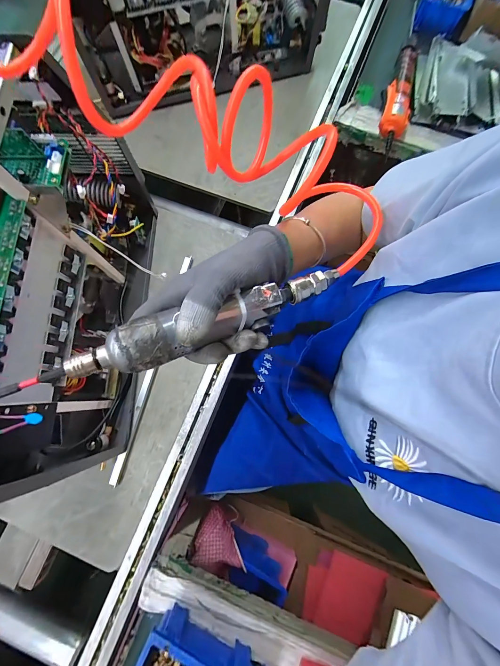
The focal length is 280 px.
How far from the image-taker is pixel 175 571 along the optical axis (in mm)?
413

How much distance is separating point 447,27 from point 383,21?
0.13m

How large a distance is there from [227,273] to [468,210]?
0.17 metres

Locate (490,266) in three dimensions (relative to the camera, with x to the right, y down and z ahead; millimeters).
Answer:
(142, -39, 167)

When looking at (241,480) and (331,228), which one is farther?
(241,480)

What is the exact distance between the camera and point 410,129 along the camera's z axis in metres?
0.55

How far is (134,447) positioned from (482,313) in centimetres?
49.5

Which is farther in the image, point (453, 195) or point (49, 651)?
point (49, 651)

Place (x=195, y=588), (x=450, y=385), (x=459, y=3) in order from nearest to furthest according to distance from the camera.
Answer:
1. (x=450, y=385)
2. (x=195, y=588)
3. (x=459, y=3)

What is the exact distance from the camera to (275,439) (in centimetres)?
57.1

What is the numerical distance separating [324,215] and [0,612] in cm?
76.5

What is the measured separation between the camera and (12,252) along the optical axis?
0.28 meters

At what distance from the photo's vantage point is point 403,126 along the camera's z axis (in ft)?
1.76

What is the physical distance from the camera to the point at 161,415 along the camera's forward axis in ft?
1.58

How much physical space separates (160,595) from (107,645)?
0.406ft

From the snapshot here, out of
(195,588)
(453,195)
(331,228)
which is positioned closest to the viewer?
(453,195)

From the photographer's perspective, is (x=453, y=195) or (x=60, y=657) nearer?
(x=453, y=195)

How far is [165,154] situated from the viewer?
601 mm

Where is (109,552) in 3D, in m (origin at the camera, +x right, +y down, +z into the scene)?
(-0.218, 0.341, 0.438)

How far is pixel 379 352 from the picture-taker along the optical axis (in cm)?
24.0

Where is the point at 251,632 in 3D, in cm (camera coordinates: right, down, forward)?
(0.2, 41.4, 39.1)

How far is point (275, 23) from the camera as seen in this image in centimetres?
63.0

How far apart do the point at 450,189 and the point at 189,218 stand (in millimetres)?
463
